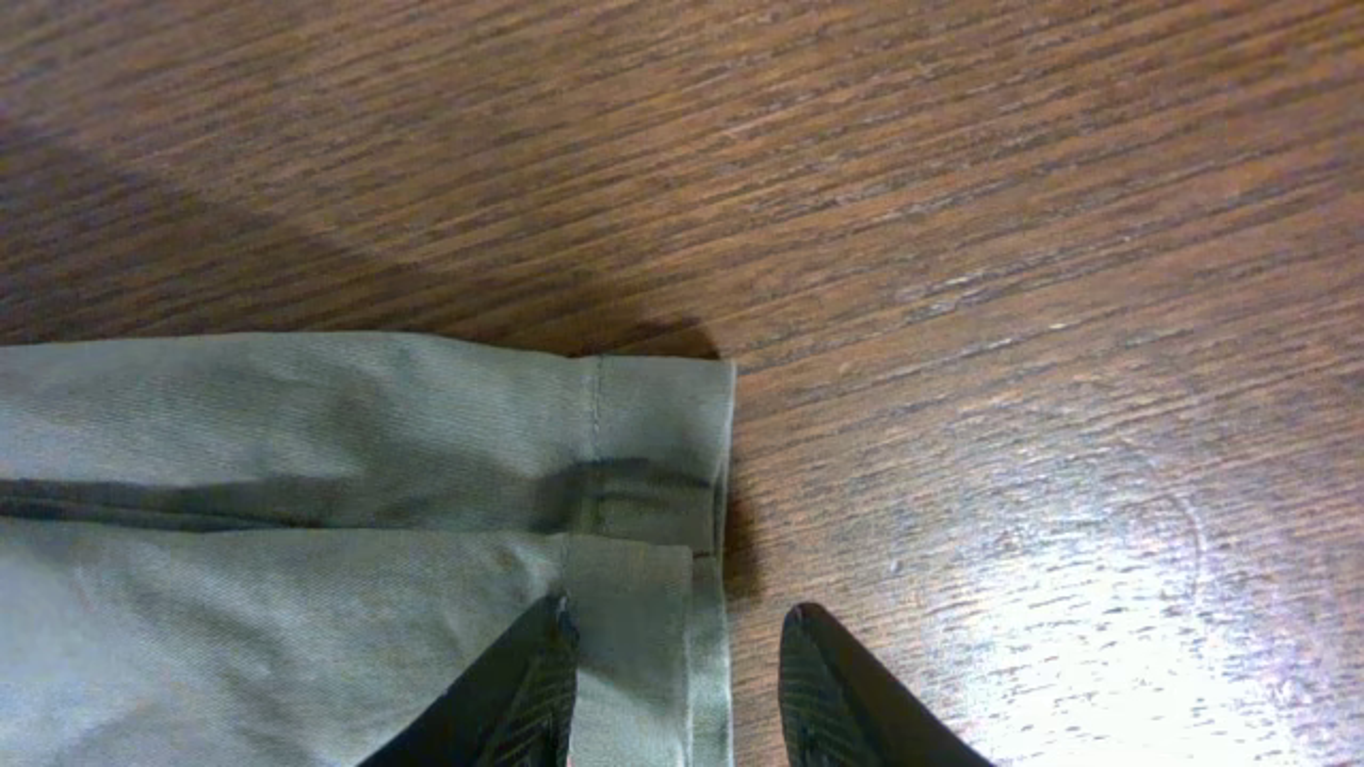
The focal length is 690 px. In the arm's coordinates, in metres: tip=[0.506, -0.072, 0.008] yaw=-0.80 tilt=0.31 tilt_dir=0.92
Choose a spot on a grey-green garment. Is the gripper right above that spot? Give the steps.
Grey-green garment: pixel (301, 503)
Spot straight below the gripper: (675, 626)
Error right in the image ≈ -0.059 m
Error up in the image ≈ 0.014 m
Image right, in the arm's axes = (cos(yaw), sin(yaw)) = (cos(-0.80), sin(-0.80)) = (0.697, -0.717)
Image up, in the arm's axes = (-sin(yaw), cos(yaw)) = (0.717, 0.697)
Move = error right × image right + error up × image up = -0.059 × (0.697, -0.717) + 0.014 × (0.717, 0.697) = (-0.031, 0.052) m
New position = tip + move = (0.506, -0.072) + (-0.031, 0.052) = (0.475, -0.020) m
Distance to move = √((-0.031)² + 0.052²) = 0.061 m
Lined up (within 0.02 m)? 0.061 ≥ 0.02, so no
